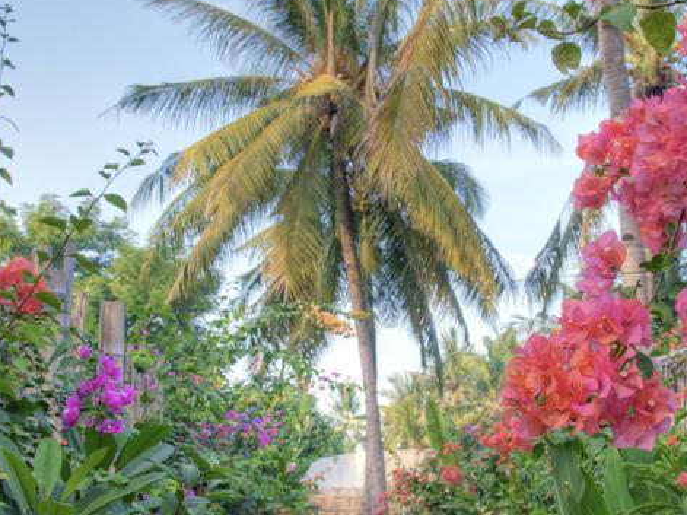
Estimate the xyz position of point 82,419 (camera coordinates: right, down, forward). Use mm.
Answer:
(-920, 573, 3594)

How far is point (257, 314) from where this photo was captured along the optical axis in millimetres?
6223

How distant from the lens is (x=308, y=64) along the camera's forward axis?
13976 mm

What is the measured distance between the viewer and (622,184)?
5.28 feet

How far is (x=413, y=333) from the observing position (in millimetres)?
14792

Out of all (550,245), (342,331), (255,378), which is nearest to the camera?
(255,378)

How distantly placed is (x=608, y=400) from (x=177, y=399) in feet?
13.6

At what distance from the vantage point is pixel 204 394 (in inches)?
216

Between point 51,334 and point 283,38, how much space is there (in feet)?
36.6

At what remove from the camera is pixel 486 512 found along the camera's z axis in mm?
6395

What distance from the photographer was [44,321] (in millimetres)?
3140

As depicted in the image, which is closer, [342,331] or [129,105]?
[342,331]

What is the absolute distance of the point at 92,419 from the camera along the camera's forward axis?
3565 millimetres

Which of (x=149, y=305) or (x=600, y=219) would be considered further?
(x=600, y=219)

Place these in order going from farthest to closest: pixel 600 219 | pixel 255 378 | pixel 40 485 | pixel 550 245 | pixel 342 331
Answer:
1. pixel 550 245
2. pixel 600 219
3. pixel 342 331
4. pixel 255 378
5. pixel 40 485

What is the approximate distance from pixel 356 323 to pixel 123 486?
9.87m

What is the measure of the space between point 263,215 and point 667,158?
12489mm

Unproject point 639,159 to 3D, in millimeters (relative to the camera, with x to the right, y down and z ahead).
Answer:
(435, -143, 1483)

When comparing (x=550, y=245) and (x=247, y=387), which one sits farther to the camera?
(x=550, y=245)

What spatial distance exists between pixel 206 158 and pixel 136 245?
10.7 metres

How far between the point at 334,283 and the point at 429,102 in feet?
16.0

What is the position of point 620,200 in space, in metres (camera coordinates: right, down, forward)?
(0.45, -0.09, 1.63)

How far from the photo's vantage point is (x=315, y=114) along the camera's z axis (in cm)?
1334
